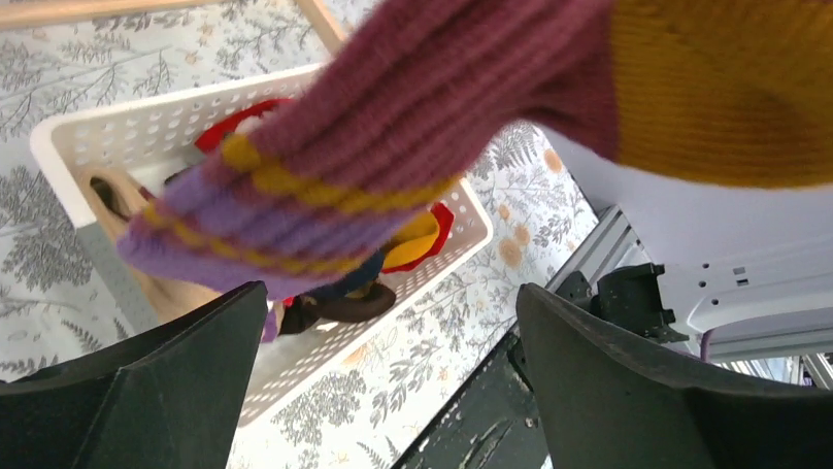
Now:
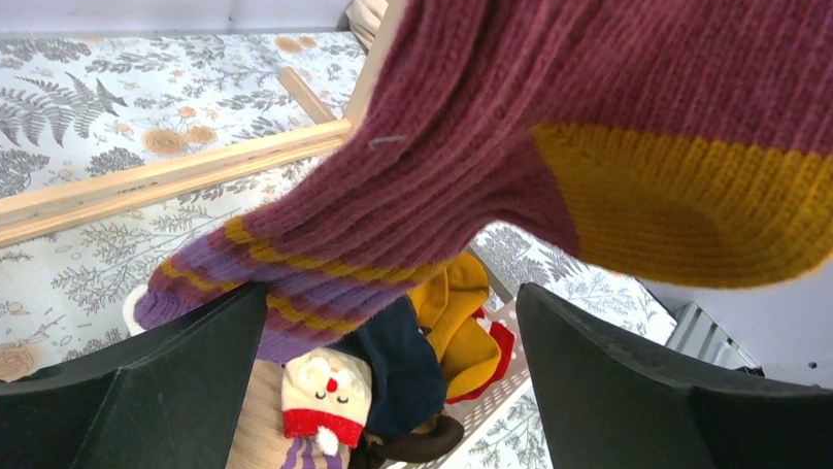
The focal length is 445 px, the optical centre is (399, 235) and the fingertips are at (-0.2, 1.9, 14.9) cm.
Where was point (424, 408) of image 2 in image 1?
[360, 277]
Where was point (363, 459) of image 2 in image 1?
[296, 317]
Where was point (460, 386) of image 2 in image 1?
[396, 257]
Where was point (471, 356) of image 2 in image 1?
[411, 230]
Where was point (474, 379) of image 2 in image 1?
[411, 253]
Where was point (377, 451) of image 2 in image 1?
[311, 311]
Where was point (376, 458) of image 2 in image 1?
[310, 317]
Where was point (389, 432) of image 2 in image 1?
[324, 295]
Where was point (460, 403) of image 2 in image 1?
[394, 274]
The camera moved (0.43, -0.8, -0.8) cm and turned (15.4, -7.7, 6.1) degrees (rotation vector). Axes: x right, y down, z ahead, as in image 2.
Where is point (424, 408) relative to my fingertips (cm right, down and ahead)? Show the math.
Same point in image 1: (360, 277)
Lens distortion: small
Without the rotation = (360, 277) rotated by (-15.4, 7.7, -6.1) degrees = (431, 405)
Shift in x = 431 - 424 = 7 px, too small to triangulate
Estimated depth ≈ 33.1 cm
Right of the camera = (x - centre x) × depth / focal length = (424 - 399) × 33.1 / 445 = 1.9 cm
Down from the camera = (y - centre y) × depth / focal length = (408 - 235) × 33.1 / 445 = 12.9 cm
Offset = (right, down, depth) - fingertips = (1.9, 12.9, 33.1) - (-0.2, 1.9, 14.9) = (2.1, 11.0, 18.2) cm
Would closing now pinch that exact spot? no
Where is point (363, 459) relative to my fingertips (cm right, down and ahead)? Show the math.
Same point in image 1: (296, 317)
Lens distortion: small
Without the rotation = (296, 317) rotated by (-15.4, 7.7, -6.1) degrees = (368, 456)
Shift in x = 368 - 363 = 5 px, too small to triangulate
Estimated depth ≈ 32.0 cm
Right of the camera = (x - centre x) × depth / focal length = (363 - 399) × 32.0 / 445 = -2.6 cm
Down from the camera = (y - centre y) × depth / focal length = (459 - 235) × 32.0 / 445 = 16.1 cm
Offset = (right, down, depth) - fingertips = (-2.6, 16.1, 32.0) - (-0.2, 1.9, 14.9) = (-2.4, 14.2, 17.1) cm
Would closing now pinch that exact spot? no
